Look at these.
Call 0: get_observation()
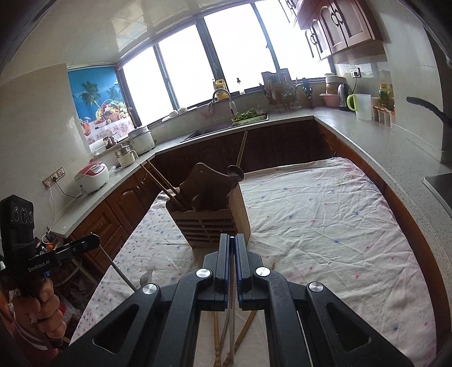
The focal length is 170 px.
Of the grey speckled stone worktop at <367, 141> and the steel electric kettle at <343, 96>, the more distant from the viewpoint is the steel electric kettle.
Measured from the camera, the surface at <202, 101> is 1.89 m away.
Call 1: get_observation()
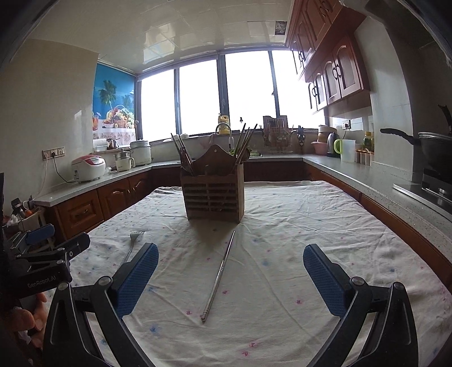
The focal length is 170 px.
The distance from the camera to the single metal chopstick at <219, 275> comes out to 0.24 m.
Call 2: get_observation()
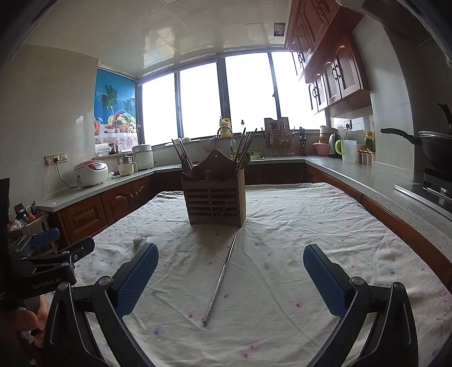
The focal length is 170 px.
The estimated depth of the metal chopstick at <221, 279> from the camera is 0.24 m.
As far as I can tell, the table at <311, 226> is 0.37 m from the camera.
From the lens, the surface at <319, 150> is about 1.57 m away.
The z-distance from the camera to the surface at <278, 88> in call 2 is 1.87 m.
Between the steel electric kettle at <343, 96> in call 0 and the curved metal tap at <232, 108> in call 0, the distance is 1.04 m.
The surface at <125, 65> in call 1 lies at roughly 1.66 m from the camera.
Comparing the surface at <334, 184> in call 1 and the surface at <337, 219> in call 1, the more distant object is the surface at <334, 184> in call 1.
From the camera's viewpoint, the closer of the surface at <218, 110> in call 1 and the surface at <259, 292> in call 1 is the surface at <259, 292> in call 1.
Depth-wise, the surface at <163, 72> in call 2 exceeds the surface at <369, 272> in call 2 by 1.82 m.
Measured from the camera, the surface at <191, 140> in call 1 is 2.05 m away.
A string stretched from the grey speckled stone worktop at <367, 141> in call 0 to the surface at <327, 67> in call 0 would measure 1.55 m.
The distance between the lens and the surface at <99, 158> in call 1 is 1.16 m.
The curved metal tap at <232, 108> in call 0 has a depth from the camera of 1.57 m.
